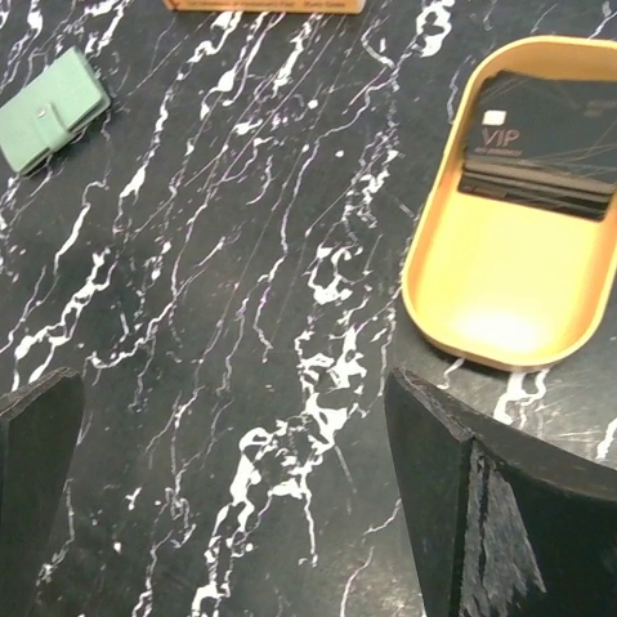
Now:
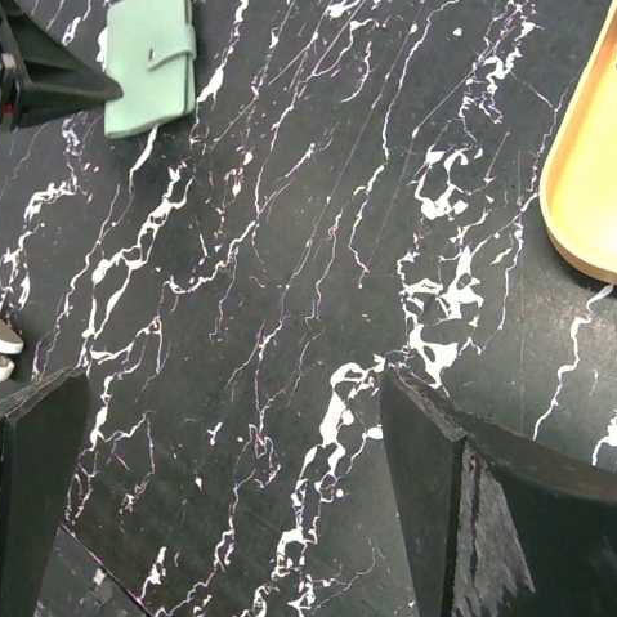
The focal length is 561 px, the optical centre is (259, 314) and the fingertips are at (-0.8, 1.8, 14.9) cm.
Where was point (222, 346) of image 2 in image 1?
[141, 416]
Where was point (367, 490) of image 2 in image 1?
[273, 543]
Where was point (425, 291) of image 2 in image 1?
[319, 365]
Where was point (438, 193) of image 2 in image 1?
[327, 283]
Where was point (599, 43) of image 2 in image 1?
[441, 171]
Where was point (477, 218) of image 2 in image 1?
[359, 303]
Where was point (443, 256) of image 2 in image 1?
[333, 335]
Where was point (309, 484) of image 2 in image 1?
[222, 541]
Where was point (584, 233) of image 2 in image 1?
[437, 317]
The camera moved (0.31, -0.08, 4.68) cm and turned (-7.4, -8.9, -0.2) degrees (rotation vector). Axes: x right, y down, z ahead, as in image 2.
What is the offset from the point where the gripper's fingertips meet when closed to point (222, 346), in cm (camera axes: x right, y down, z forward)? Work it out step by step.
Match in image 1: (141, 416)
Lens distortion: small, but the point shifts too little to triangulate reliably
Estimated depth ~ 37.0 cm
Right of the camera = (x - centre x) * depth / focal length = (222 - 259) * 37.0 / 561 = -2.4 cm
Down from the camera = (y - centre y) * depth / focal length = (346 - 314) * 37.0 / 561 = 2.1 cm
From the fingertips = (right, down, depth) - fingertips = (-2.4, 2.1, 37.0) - (-0.8, 1.8, 14.9) = (-1.6, 0.3, 22.1) cm
Between the fingers? no
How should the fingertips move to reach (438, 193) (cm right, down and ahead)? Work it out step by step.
Match in image 1: (327, 283)
Lens distortion: small
Without the rotation = (327, 283) rotated by (7.4, 8.9, 0.2) degrees = (420, 207)
Shift in x = 420 - 438 = -18 px
Pixels from centre = 420 - 259 = 161 px
Depth = (focal length * move right - pixels from centre * move ahead) / shift = (561 * 0.31 - 161 * 4.68) / (-18) = (173.91 - 753.48) / (-18) = -579.57 / (-18) = 32.2 cm
Right of the camera = (x - centre x) * depth / focal length = (438 - 259) * 32.2 / 561 = 10.3 cm
Down from the camera = (y - centre y) * depth / focal length = (193 - 314) * 32.2 / 561 = -6.9 cm
From the fingertips = (right, down, depth) - fingertips = (10.3, -6.9, 32.2) - (-0.8, 1.8, 14.9) = (11.1, -8.7, 17.3) cm
Between the fingers? no
